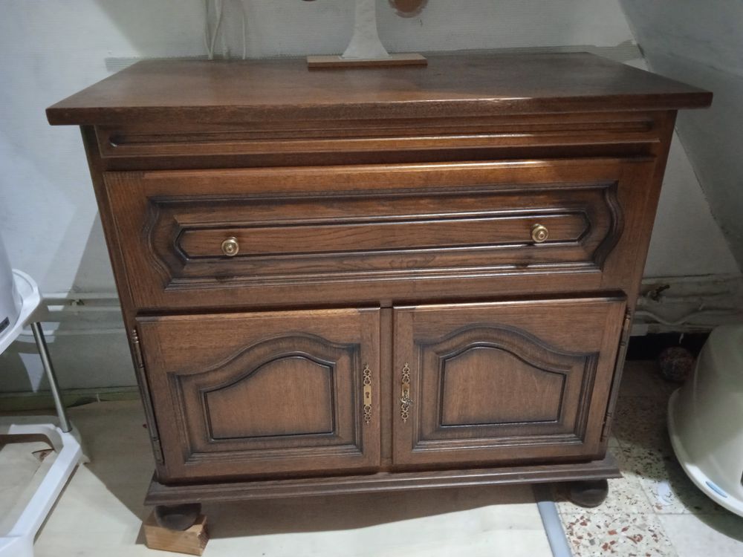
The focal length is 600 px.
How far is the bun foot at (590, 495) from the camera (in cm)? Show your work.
Edges: (567, 493), (608, 493)
Real span ≈ 8.9 cm
Apparent span = 608 - 567 = 41 px
Depth = focal length × real span / apparent span = 600 × 8.9 / 41 = 130.2 cm
